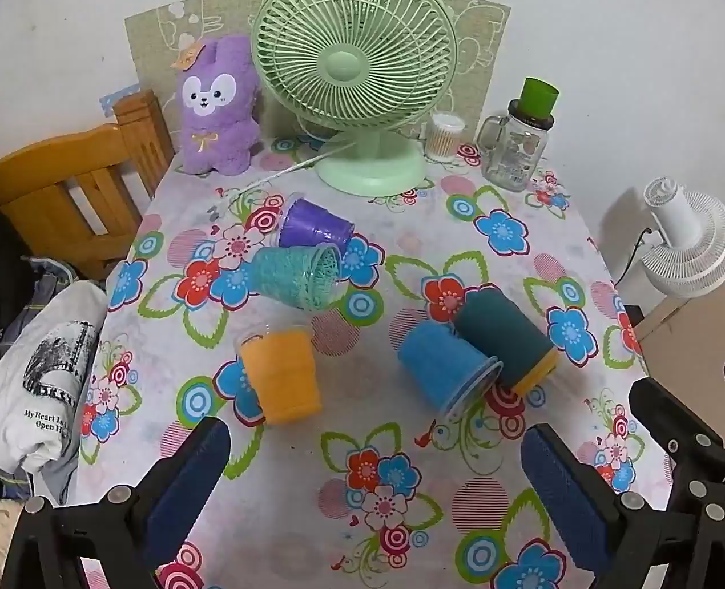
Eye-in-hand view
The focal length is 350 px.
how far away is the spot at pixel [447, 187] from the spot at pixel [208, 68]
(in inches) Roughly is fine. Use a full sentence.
The straight-line distance between the spot at pixel [208, 68] and the spot at pixel [447, 187] is 16 in.
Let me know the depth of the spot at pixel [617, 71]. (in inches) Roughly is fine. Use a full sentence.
From where the picture was taken, the spot at pixel [617, 71] is about 17 in away.
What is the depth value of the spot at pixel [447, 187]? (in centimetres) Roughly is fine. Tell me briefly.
The spot at pixel [447, 187] sits 51 cm from the camera.
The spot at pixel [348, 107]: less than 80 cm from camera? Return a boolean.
True
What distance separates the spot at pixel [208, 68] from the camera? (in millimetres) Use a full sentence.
The distance between the lens and the spot at pixel [208, 68] is 398 mm.
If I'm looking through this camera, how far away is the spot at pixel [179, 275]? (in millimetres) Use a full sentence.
Relative to the camera, the spot at pixel [179, 275] sits at a depth of 397 mm.
